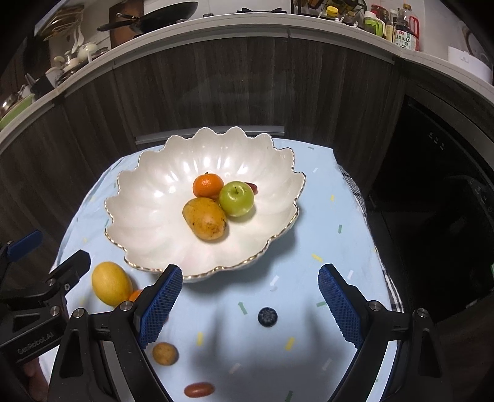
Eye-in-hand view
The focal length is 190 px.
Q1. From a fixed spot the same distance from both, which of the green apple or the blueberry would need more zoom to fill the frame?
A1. the blueberry

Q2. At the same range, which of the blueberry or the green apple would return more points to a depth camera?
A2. the green apple

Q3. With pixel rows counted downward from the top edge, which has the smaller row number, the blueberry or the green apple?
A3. the green apple

